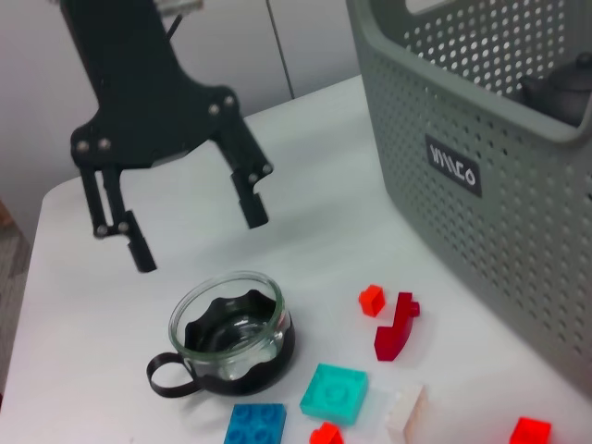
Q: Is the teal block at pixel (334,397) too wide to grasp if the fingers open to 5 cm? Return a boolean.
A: False
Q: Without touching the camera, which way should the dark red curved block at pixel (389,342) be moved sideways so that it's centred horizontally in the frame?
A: Left.
